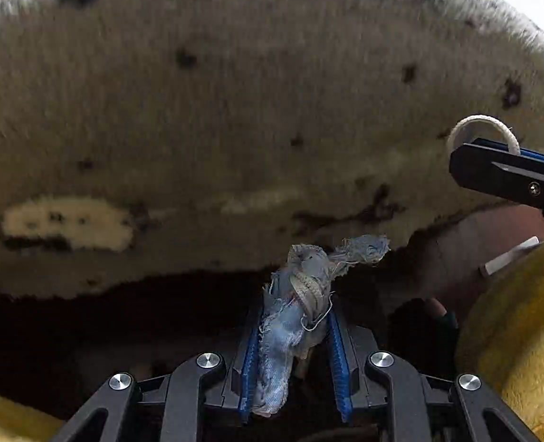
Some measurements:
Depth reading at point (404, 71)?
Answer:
115 mm
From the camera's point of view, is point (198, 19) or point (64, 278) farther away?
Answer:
point (64, 278)
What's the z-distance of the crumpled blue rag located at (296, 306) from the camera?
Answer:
100 mm
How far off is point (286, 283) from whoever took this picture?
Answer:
107 mm
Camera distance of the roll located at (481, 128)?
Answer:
102 mm
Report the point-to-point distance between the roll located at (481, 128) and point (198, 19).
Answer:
126 mm
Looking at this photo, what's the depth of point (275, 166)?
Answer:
147 mm
